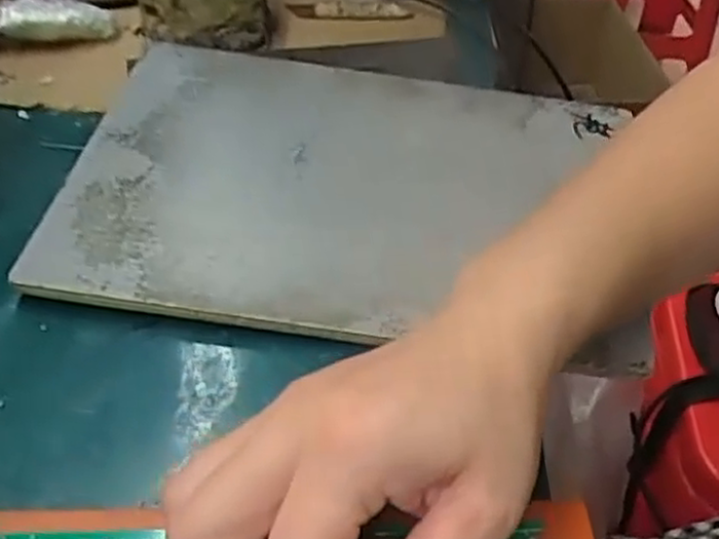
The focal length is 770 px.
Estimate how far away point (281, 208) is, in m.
0.408
